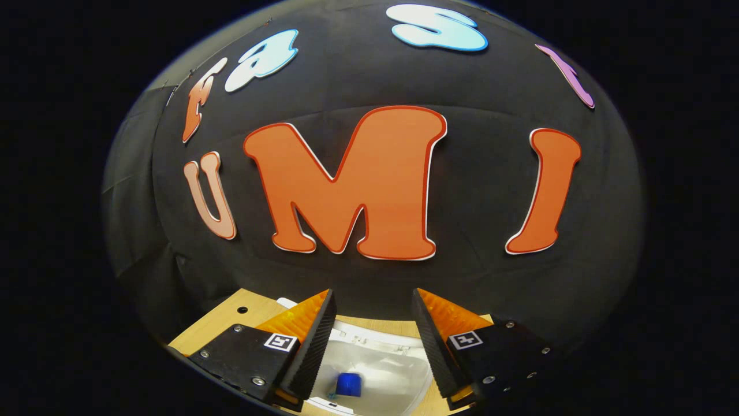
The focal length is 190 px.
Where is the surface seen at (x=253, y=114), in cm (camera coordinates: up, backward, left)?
(21.1, -25.1, 22.2)

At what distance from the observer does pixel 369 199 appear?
0.279 meters

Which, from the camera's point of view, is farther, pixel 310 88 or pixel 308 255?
pixel 308 255

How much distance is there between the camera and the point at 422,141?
0.748ft

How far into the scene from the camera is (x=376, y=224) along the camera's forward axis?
298 millimetres

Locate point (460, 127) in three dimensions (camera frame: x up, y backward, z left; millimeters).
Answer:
(137, -215, -128)

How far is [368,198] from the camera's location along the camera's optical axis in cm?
27.9

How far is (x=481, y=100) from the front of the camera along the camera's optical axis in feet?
0.613

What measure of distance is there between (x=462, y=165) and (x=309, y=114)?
0.825 ft

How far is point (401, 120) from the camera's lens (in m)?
0.221

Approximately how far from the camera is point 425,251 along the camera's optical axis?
0.304 metres

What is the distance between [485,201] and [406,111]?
19.7 centimetres

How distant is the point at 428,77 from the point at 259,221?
448 millimetres

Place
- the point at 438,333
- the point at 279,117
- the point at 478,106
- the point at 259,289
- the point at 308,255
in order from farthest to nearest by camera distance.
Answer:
the point at 259,289
the point at 308,255
the point at 279,117
the point at 478,106
the point at 438,333

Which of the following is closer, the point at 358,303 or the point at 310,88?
the point at 310,88

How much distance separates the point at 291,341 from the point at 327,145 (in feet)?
0.896

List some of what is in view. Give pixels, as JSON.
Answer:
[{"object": "blue pop can", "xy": [347, 383]}, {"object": "lid", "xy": [370, 334]}]

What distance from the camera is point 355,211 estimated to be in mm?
293
